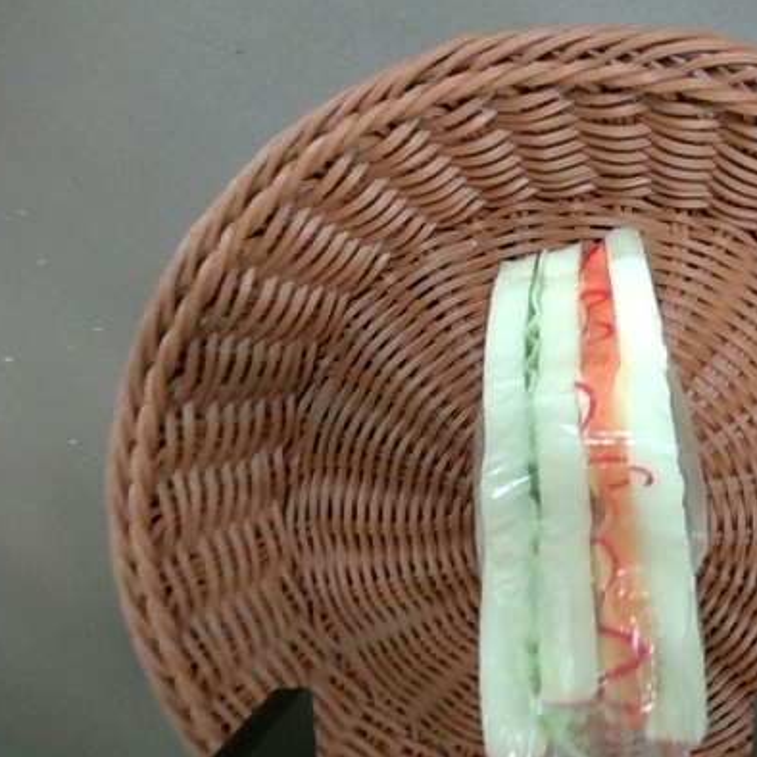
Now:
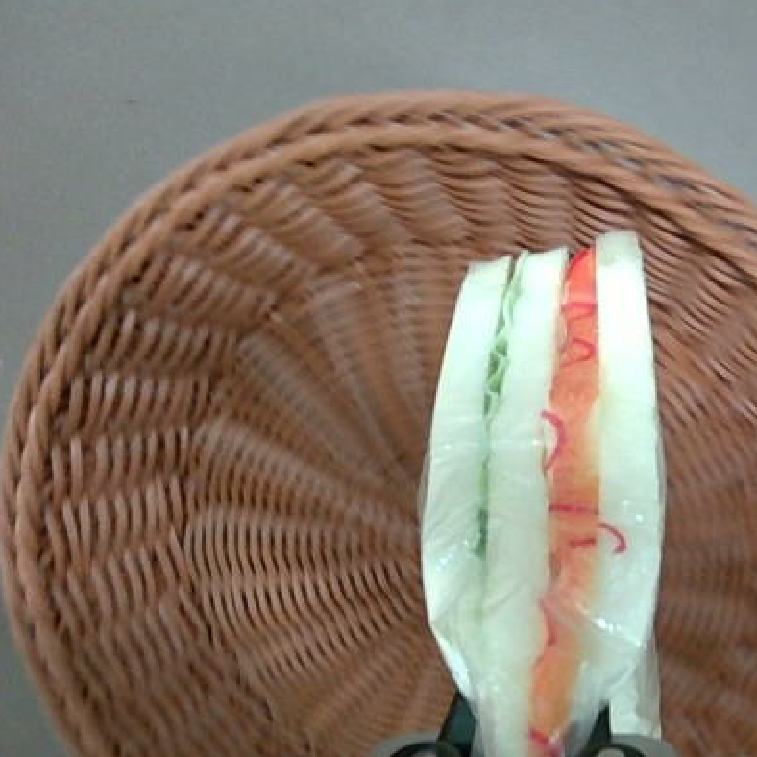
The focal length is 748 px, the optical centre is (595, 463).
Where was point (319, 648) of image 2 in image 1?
[427, 626]
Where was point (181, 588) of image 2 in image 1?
[283, 565]
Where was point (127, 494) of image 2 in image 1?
[234, 465]
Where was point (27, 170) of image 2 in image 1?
[131, 130]
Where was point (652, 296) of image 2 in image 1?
out of view
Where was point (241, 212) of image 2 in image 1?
[369, 160]
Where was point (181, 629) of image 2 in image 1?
[283, 607]
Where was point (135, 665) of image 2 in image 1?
[241, 643]
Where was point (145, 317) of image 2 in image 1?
[263, 275]
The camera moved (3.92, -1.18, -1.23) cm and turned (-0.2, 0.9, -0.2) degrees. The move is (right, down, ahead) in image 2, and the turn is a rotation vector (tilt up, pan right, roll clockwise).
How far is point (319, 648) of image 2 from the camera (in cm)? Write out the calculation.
In image 1: (427, 626)
Lens distortion: small
With the camera's turn undone = (427, 626) rotated by (0.2, -0.9, 0.2) degrees = (414, 623)
Shift in x = 414 − 319 = 95 px
Pixels from centre = 414 − 595 = -181 px
Depth = (focal length × move right − pixels from centre × move ahead) ÷ shift = (748 × 3.92 − (-181) × (-1.23)) ÷ 95 = (2932.16 − 222.63) ÷ 95 = 2709.53 ÷ 95 = 28.5 cm
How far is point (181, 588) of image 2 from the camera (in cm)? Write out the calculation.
In image 1: (283, 565)
Lens distortion: small
With the camera's turn undone = (283, 565) rotated by (0.2, -0.9, 0.2) degrees = (269, 562)
Shift in x = 269 − 181 = 88 px
Pixels from centre = 269 − 595 = -326 px
Depth = (focal length × move right − pixels from centre × move ahead) ÷ shift = (748 × 3.92 − (-326) × (-1.23)) ÷ 88 = (2932.16 − 400.98) ÷ 88 = 2531.18 ÷ 88 = 28.8 cm
